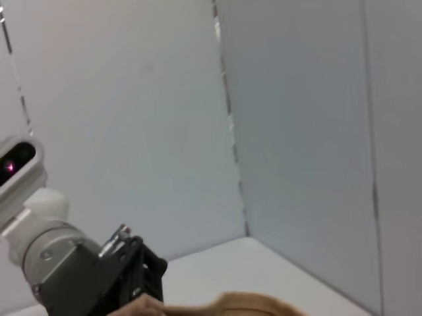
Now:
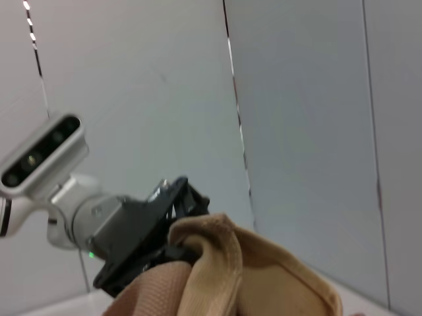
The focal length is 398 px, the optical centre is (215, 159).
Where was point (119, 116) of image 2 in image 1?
[100, 105]
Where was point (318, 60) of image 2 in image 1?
[315, 53]
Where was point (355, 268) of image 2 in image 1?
[346, 272]
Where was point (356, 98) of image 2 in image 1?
[354, 97]
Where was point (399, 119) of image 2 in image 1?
[400, 124]
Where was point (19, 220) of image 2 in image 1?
out of view
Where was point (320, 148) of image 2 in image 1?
[314, 146]
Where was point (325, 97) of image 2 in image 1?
[321, 92]
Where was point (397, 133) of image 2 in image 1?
[397, 139]
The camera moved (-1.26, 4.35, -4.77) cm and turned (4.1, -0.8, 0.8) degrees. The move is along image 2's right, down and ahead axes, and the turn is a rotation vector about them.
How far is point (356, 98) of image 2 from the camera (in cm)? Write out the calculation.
In image 1: (354, 97)
Lens distortion: small
With the camera's turn undone = (354, 97) rotated by (-4.1, 0.8, -0.8) degrees = (358, 124)
Shift in y = 124 − 98 = 26 px
Pixels from centre = 124 − 159 = -35 px
Depth = (focal length × move down − pixels from centre × move ahead) / shift = (398 × 4.35 − (-35) × (-4.77)) / 26 = (1731.3 − 166.95) / 26 = 1564.35 / 26 = 60.2 cm
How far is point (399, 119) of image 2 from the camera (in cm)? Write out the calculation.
In image 1: (400, 124)
Lens distortion: small
With the camera's turn undone = (400, 124) rotated by (-4.1, 0.8, -0.8) degrees = (406, 150)
Shift in y = 150 − 119 = 31 px
Pixels from centre = 150 − 159 = -9 px
Depth = (focal length × move down − pixels from centre × move ahead) / shift = (398 × 4.35 − (-9) × (-4.77)) / 31 = (1731.3 − 42.93) / 31 = 1688.37 / 31 = 54.5 cm
